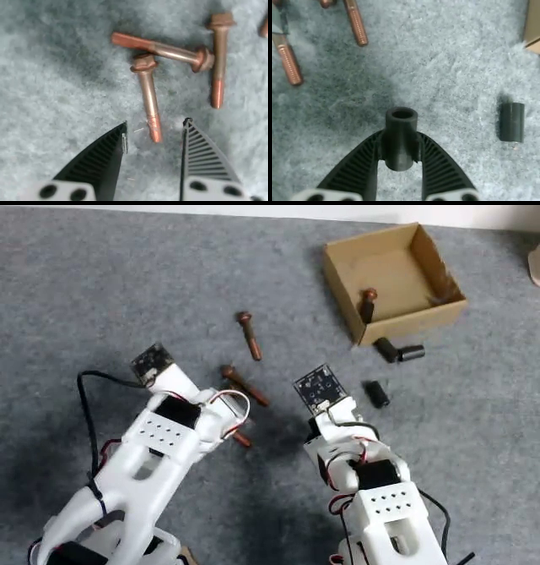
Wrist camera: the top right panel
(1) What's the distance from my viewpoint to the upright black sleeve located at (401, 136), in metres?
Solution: 0.103 metres
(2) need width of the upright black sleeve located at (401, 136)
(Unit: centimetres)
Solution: 2.3 centimetres
